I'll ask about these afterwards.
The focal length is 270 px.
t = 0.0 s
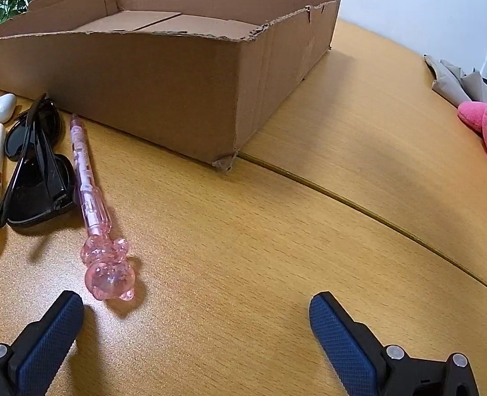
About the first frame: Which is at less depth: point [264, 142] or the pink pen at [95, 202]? the pink pen at [95, 202]
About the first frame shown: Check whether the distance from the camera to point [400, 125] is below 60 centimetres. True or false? true
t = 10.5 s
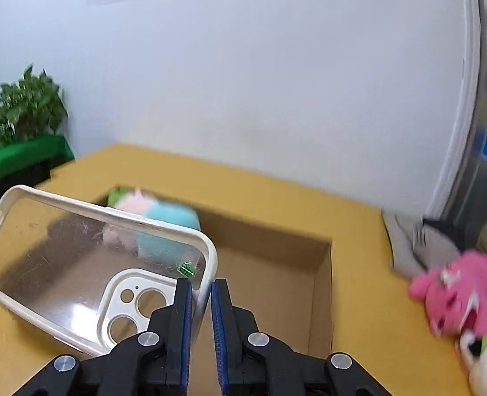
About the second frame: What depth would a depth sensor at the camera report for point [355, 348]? approximately 36.8 centimetres
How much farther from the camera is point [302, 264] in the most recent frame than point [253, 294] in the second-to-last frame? 39.4 centimetres
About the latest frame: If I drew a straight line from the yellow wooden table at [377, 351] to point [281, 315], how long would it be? approximately 18.9 centimetres
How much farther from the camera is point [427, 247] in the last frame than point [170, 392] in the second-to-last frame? 48.5 centimetres
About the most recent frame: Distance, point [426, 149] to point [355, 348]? approximately 76.6 centimetres
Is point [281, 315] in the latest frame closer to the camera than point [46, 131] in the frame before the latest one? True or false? false
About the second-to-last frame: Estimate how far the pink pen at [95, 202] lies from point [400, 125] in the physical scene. approximately 28.2 centimetres
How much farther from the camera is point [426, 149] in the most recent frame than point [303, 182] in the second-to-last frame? 63.6 centimetres
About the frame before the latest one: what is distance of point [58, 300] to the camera approximately 8.0 centimetres
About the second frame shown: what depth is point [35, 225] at approximately 12.6 centimetres
